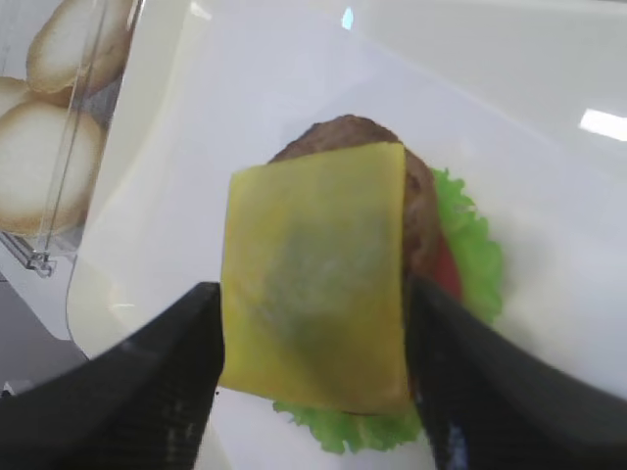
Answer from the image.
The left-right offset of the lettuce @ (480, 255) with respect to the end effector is 2.1 inches to the right.
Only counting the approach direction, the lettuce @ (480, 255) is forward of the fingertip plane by 1.4 inches.
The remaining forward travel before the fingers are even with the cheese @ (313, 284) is 1.6 inches.
